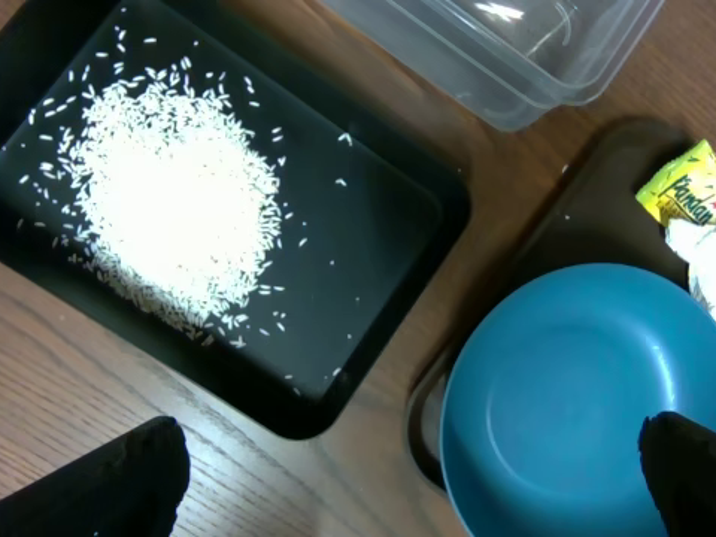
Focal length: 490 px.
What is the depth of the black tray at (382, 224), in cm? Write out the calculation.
Actual span ≈ 20.5 cm
Edge pixels: (103, 322), (276, 45)
Span in the image = sqrt((276 - 103)^2 + (322 - 45)^2) = 327 px
Depth = focal length * actual span / span in the image = 490 * 20.5 / 327 = 30.7 cm
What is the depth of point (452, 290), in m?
0.33
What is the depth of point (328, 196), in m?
0.32
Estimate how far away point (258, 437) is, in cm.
31.3
